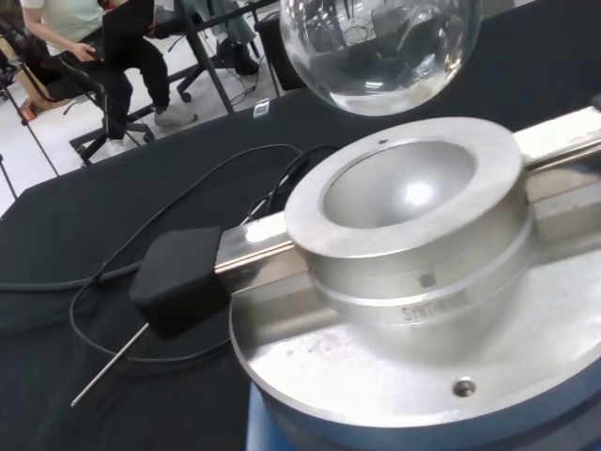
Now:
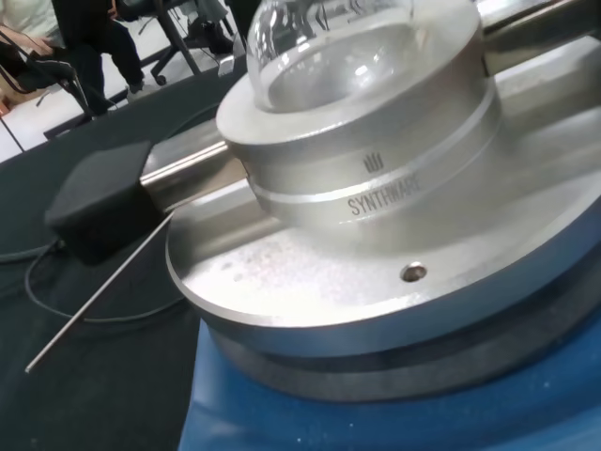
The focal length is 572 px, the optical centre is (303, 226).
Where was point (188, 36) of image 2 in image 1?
[215, 55]
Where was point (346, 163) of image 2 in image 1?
[405, 278]
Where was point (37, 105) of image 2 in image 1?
[63, 114]
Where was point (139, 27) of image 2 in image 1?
[169, 45]
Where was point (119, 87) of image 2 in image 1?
[144, 102]
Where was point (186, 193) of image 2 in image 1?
[253, 280]
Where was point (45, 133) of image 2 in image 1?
[70, 142]
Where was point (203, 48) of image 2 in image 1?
[229, 68]
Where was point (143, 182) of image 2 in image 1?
[217, 270]
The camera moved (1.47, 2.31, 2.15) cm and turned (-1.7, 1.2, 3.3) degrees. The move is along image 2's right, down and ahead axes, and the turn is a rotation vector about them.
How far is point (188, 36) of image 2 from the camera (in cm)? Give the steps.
Same point in image 1: (215, 55)
Lens distortion: small
Without the rotation = (215, 55) rotated by (1.7, -1.2, -3.3) degrees = (191, 41)
Shift in y = 41 - 36 = 5 px, too small to triangulate
Estimated depth ≈ 345.1 cm
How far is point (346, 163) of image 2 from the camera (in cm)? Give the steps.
Same point in image 1: (405, 278)
Lens distortion: small
Without the rotation = (405, 278) rotated by (1.7, -1.2, -3.3) degrees = (395, 255)
Shift in y = 255 - 163 = 92 px
Pixels from centre = 255 - 226 = 29 px
Depth = (focal length · move down - pixels from centre · move ahead) / shift = (572 · 2.31 - 29 · 2.15) / 92 = (1321.32 - 62.35) / 92 = 1258.97 / 92 = 13.7 cm
